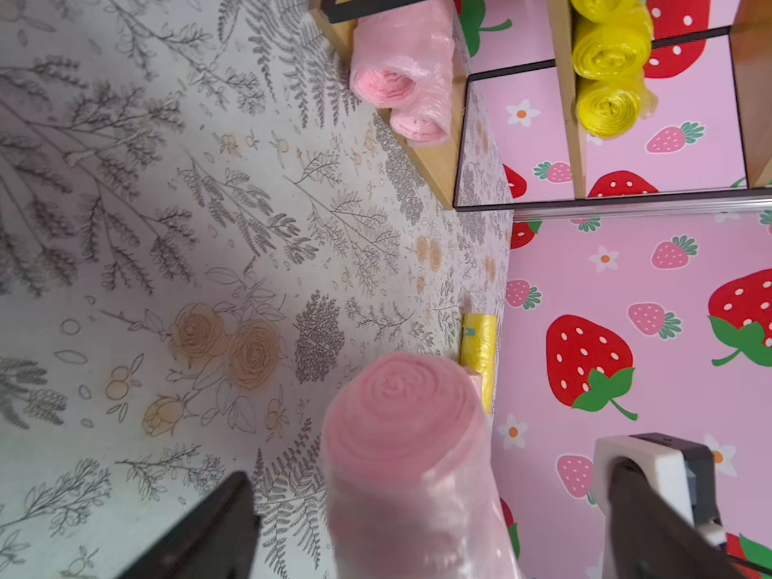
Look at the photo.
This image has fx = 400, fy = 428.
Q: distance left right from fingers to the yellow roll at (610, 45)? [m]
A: It comes to 0.120 meters to the right.
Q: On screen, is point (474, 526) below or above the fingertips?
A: Point (474, 526) appears below the fingertips in the image.
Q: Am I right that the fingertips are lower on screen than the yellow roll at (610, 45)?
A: Yes.
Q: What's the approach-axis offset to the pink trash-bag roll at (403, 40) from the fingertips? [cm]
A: 27.5 centimeters.
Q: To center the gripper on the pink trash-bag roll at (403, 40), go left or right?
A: Left.
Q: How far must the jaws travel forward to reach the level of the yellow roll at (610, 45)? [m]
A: About 0.249 meters.
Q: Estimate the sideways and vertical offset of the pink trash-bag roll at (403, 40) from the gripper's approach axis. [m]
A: You'd move 0.027 meters to the left and 0.090 meters up.
